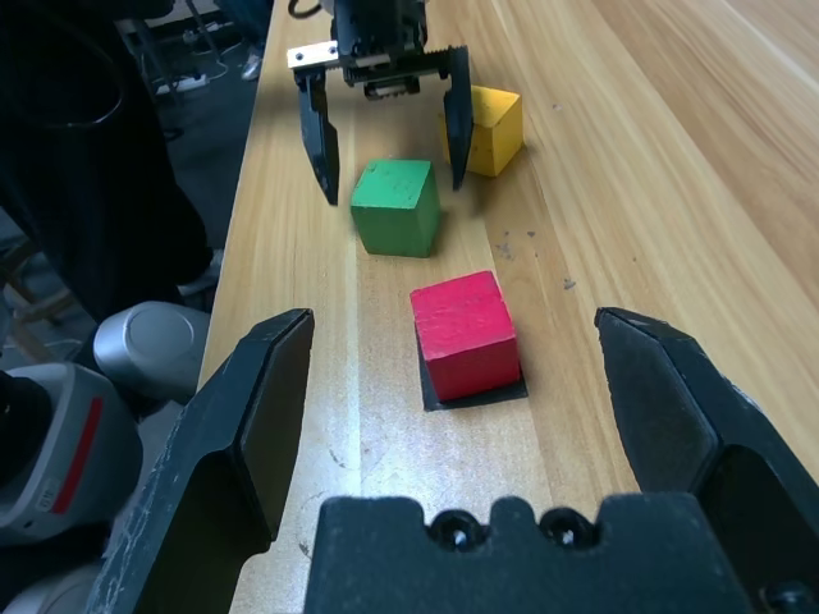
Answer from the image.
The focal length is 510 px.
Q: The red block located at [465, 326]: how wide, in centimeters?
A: 4.1 cm
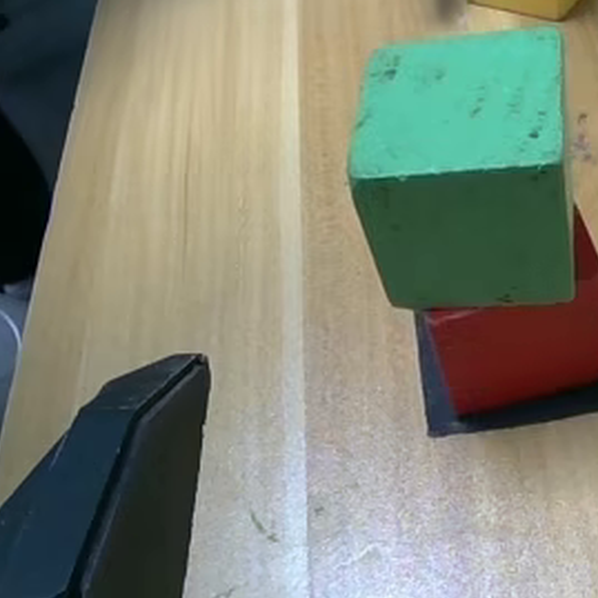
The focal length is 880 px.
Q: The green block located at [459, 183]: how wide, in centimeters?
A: 4.0 cm
